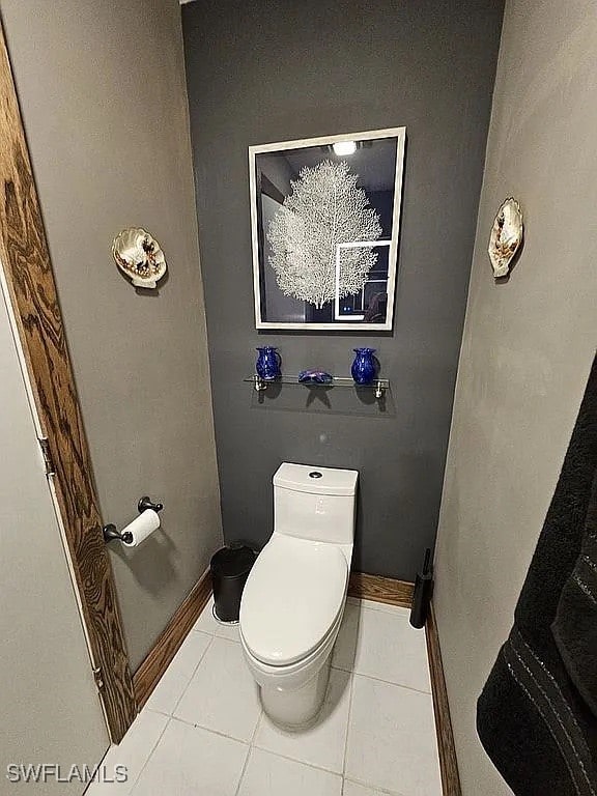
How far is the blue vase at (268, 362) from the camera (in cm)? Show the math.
Endpoints: (268, 346), (268, 382)
Actual size ≈ 15.2 cm
Size in pixels = 382 - 346 = 36 px
Focal length ≈ 360 px
Distance = focal length * actual size / size in pixels = 360 * 15.2 / 36 = 152.0 cm
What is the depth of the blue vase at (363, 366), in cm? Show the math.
Endpoints: (365, 347), (365, 386)
Actual size ≈ 15.1 cm
Size in pixels = 386 - 347 = 39 px
Distance = focal length * actual size / size in pixels = 360 * 15.1 / 39 = 139.4 cm
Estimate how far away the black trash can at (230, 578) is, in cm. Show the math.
Endpoints: (242, 543), (219, 621)
Actual size ≈ 36.7 cm
Size in pixels = sqrt((242 - 219)^2 + (621 - 543)^2) = 81 px
Distance = focal length * actual size / size in pixels = 360 * 36.7 / 81 = 163.1 cm
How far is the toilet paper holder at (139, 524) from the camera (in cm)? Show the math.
Endpoints: (107, 543), (161, 503)
Actual size ≈ 21.0 cm
Size in pixels = sqrt((161 - 107)^2 + (543 - 503)^2) = 67 px
Distance = focal length * actual size / size in pixels = 360 * 21.0 / 67 = 112.8 cm
